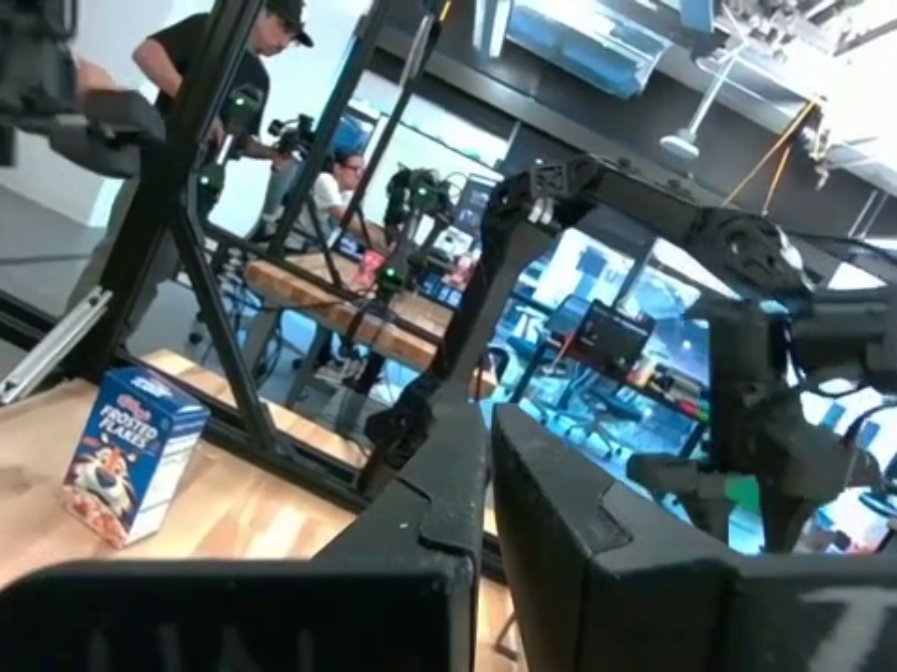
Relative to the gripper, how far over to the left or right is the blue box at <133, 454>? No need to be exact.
25 cm to the left

